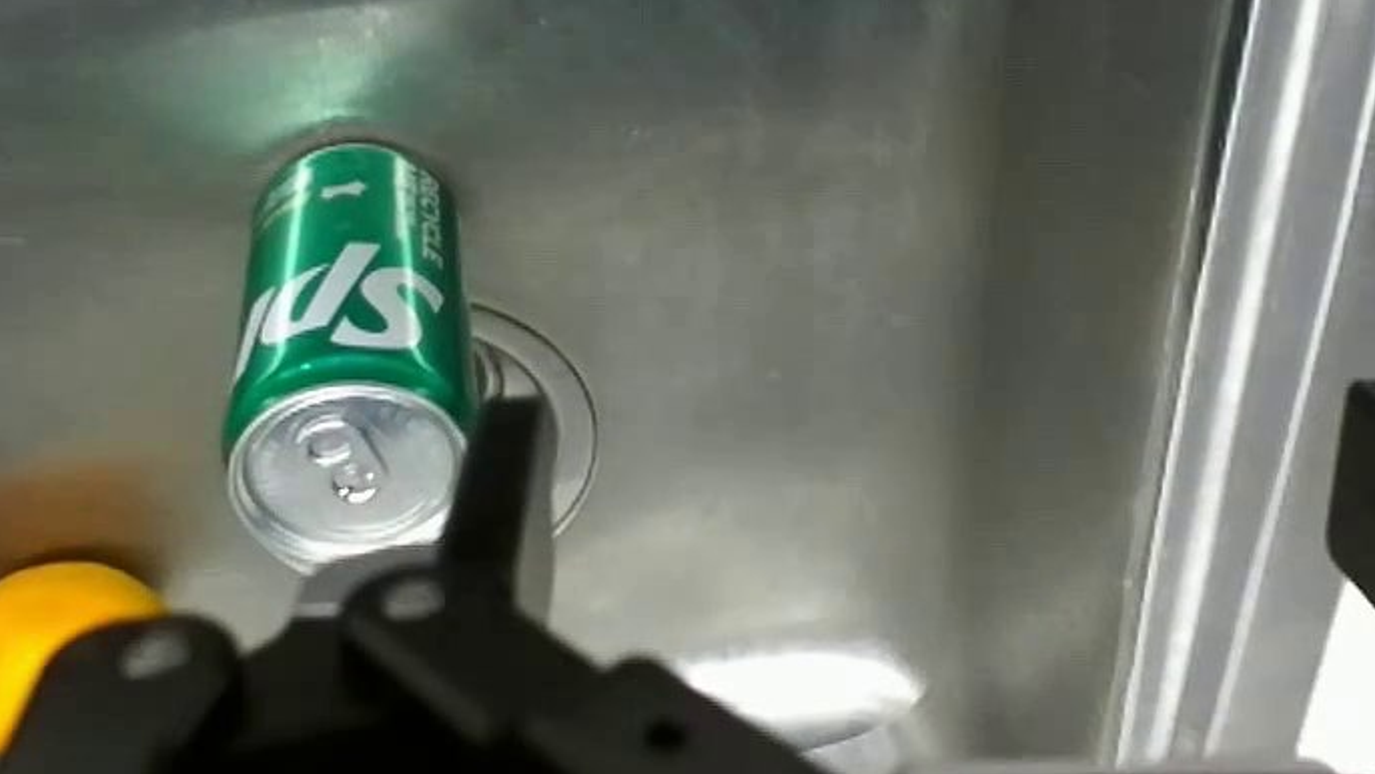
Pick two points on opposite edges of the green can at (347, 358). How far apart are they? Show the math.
True size ≈ 5.4 cm
Edge pixels: (239, 343), (473, 376)
Size in pixels = √((473 - 239)² + (376 - 343)²) = 236 px
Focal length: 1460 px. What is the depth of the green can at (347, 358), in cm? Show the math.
Distance = focal length × true size / size in pixels = 1460 × 5.4 / 236 = 33.4 cm
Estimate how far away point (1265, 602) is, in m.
0.353
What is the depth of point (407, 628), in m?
0.108
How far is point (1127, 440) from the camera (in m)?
0.348
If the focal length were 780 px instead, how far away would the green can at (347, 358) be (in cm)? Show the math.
Distance = focal length × true size / size in pixels = 780 × 5.4 / 236 = 17.8 cm
